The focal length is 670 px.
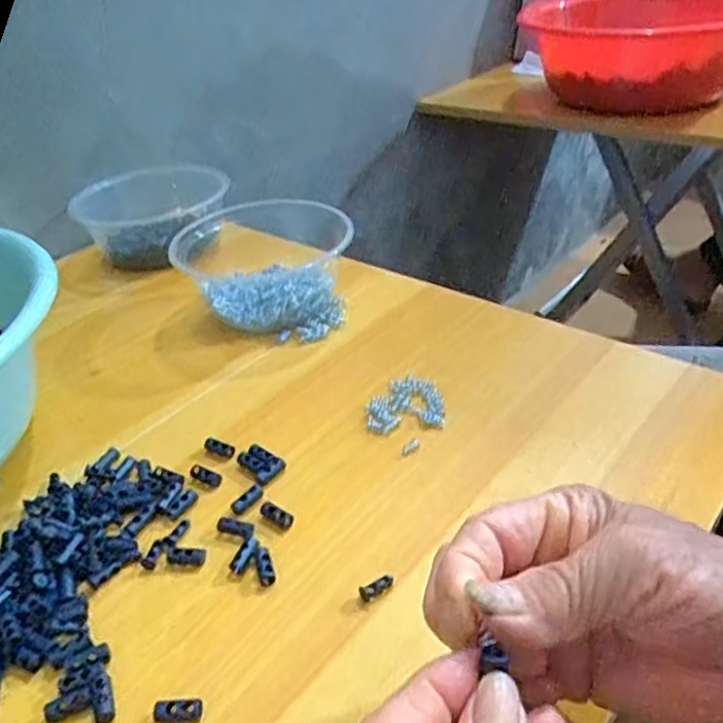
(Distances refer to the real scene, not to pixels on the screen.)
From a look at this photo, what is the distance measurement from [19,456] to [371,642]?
0.254m

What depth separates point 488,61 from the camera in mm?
1152

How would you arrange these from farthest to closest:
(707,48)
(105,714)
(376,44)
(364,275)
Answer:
(376,44)
(707,48)
(364,275)
(105,714)

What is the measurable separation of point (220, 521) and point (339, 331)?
0.189 m

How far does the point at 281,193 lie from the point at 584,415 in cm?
56.6

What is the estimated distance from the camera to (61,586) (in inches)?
12.48

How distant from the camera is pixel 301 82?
0.847m

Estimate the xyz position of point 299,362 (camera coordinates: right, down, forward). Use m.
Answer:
(-0.044, 0.000, 0.467)

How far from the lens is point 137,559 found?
33.2 cm

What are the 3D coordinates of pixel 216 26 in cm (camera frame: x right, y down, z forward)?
(-15.9, -36.7, 73.0)

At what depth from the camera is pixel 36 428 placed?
1.413 ft

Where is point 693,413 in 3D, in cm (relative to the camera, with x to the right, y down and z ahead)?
(19.5, 3.1, 39.1)

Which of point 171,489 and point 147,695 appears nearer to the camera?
point 147,695

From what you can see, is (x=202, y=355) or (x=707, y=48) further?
(x=707, y=48)

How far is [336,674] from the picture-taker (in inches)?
10.90

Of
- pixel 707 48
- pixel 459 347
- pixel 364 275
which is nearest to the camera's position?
pixel 459 347

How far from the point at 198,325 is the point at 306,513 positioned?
22.2cm

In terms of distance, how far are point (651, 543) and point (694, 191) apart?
1206 mm

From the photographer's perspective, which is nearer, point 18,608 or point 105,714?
point 105,714

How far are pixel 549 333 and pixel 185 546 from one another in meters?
0.282

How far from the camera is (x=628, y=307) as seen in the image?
1.477 meters

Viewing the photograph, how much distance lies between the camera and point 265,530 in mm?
341

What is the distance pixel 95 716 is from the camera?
0.267 meters
